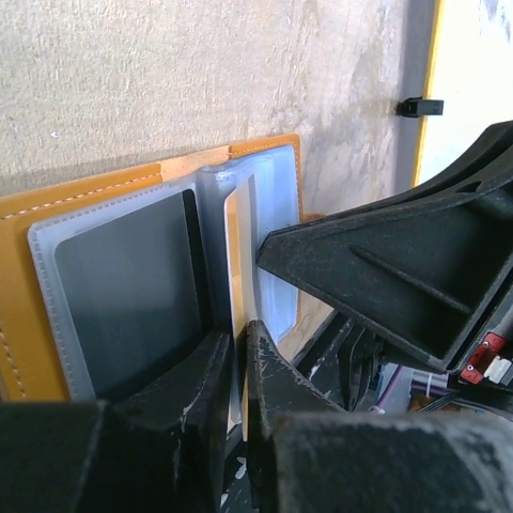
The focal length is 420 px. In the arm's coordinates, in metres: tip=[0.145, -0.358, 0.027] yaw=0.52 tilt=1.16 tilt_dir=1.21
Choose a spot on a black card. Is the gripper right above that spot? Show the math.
Black card: pixel (136, 282)
Spot straight below the gripper: (240, 330)
Gap right in the image ≈ -0.038 m
Gap up in the image ≈ 0.025 m
Image right, in the arm's axes = (cos(yaw), sin(yaw)) = (cos(0.52), sin(0.52)) = (0.868, 0.497)
Image up, in the arm's axes = (-sin(yaw), cos(yaw)) = (-0.497, 0.868)
Move = gap right × image right + gap up × image up = -0.038 × (0.868, 0.497) + 0.025 × (-0.497, 0.868) = (-0.045, 0.003) m
Target = tip + move = (0.145, -0.358) + (-0.045, 0.003) = (0.100, -0.355) m
Distance to move = √((-0.045)² + 0.003²) = 0.045 m
Lined up (within 0.02 m)? 0.045 ≥ 0.02, so no
